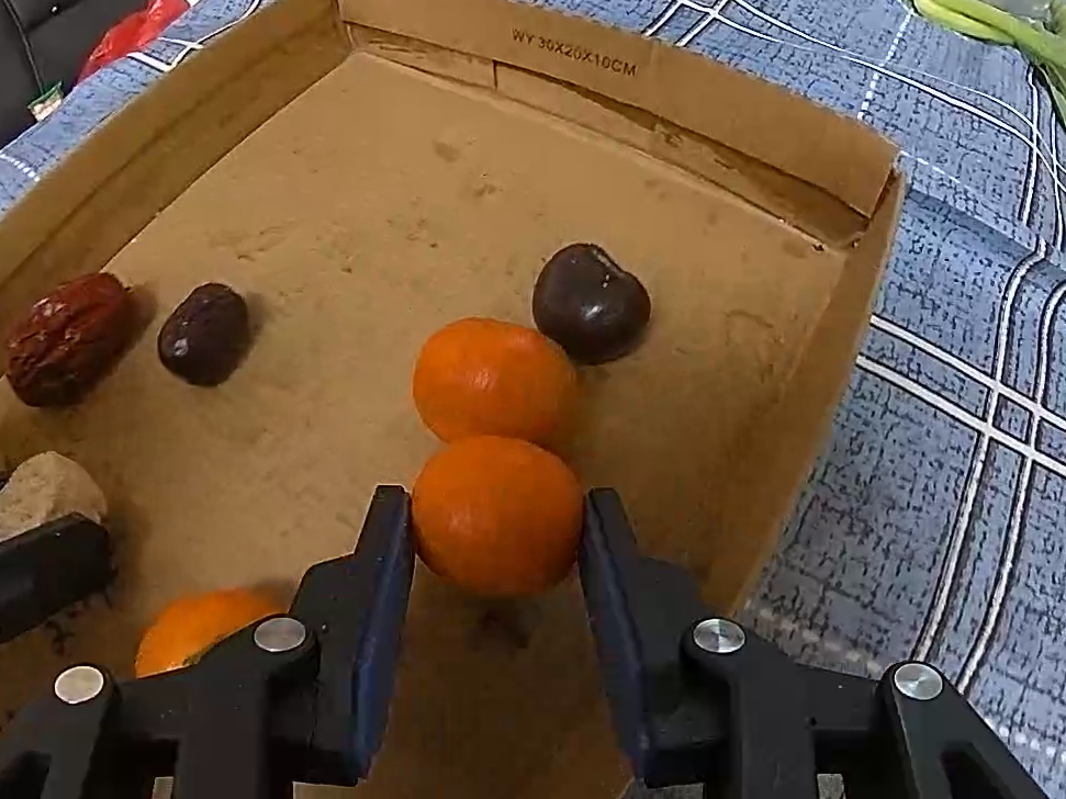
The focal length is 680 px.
Q1. is the orange mandarin narrow enough for a gripper opening of 3 in? Write 1 for yes and 0 for no.
A1. 1

Q2. Does moving the shallow cardboard tray at (608, 67) to where the orange mandarin is mean moving it farther from the camera or closer to the camera?
A2. Closer

Q3. With respect to the picture, does the shallow cardboard tray at (608, 67) head down or up to reach the orange mandarin?
A3. Down

